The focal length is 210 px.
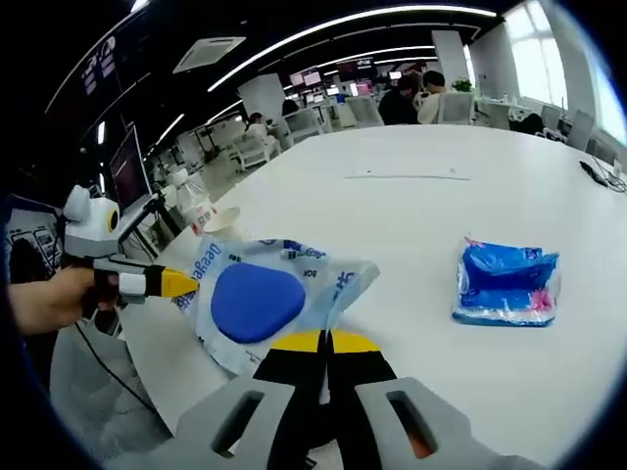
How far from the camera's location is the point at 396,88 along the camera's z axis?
155.4 centimetres

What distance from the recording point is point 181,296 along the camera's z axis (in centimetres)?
19.4

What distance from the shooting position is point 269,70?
424.8 cm

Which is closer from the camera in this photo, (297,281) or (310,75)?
(297,281)

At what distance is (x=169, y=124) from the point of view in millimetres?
3799

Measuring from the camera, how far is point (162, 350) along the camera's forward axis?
0.212m

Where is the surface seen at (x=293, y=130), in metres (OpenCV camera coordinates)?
(-0.418, -1.555, 2.658)

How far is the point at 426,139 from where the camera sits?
581 mm

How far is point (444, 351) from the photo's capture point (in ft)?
0.461

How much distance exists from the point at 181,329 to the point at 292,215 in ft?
0.955

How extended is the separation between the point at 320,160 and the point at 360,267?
578 mm

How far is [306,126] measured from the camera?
2.604 m

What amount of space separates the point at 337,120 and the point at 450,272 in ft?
18.370

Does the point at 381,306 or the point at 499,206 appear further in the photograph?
the point at 499,206

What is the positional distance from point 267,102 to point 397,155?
581.6cm

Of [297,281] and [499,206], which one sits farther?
[499,206]

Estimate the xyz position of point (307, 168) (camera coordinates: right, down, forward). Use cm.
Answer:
(-4.8, -21.8, 61.6)

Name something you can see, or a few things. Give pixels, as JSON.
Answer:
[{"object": "blue packet", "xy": [506, 285]}]
